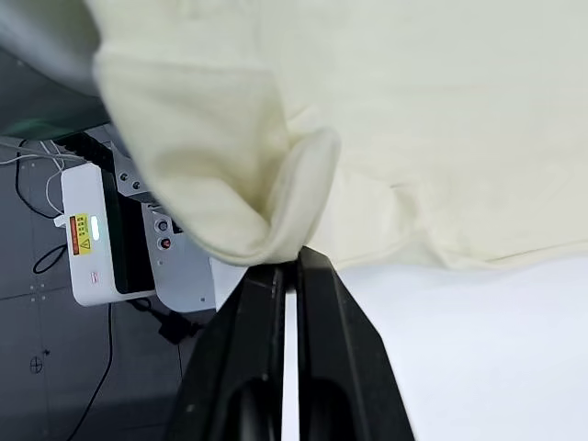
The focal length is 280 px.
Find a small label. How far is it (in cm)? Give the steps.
Position in the image: (78, 222)
Opposite edges: (78, 214), (82, 254)
Span in pixels = sqrt((82 - 78)^2 + (254 - 214)^2) = 40 px
Physical span: about 9.5 cm
Distance = focal length * physical span / span in pixels = 280 * 9.5 / 40 = 66.5 cm
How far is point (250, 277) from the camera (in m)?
0.071
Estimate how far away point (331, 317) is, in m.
0.062
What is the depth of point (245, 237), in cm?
7.2
